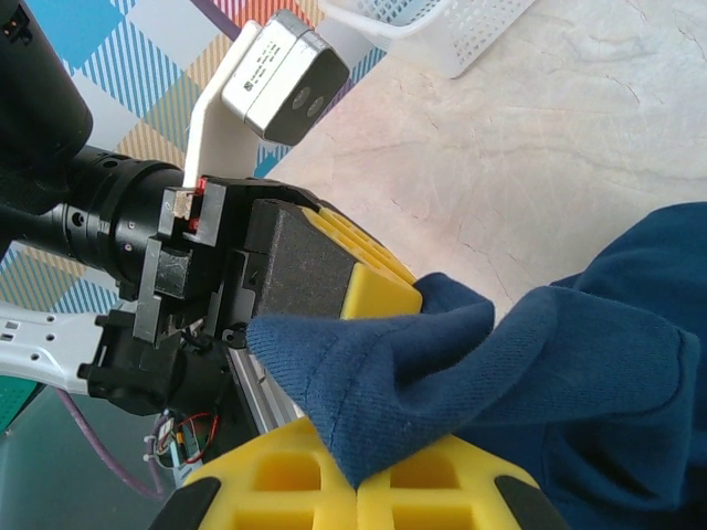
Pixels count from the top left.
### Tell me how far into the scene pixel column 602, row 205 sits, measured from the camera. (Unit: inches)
13.6 inches

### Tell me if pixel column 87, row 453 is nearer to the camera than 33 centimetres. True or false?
false

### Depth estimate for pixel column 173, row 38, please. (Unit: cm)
54.3 centimetres

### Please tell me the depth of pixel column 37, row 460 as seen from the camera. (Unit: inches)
25.2 inches

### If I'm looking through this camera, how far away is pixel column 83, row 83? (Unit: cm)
52.7 centimetres

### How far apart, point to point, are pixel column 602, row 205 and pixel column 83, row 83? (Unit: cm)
58.6 centimetres

